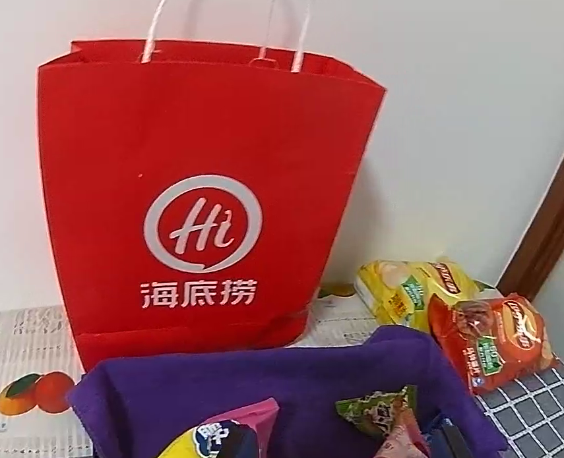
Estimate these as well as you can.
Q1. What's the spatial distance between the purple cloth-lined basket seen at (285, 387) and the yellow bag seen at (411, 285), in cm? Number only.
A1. 19.9

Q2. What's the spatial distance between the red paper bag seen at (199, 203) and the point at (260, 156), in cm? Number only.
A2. 5.2

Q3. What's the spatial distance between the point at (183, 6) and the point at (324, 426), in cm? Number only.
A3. 38.5

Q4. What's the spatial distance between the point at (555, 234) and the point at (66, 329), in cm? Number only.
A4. 74.0

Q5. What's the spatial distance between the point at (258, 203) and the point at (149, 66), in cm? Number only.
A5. 12.6

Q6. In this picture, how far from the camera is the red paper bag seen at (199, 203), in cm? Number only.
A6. 27.4

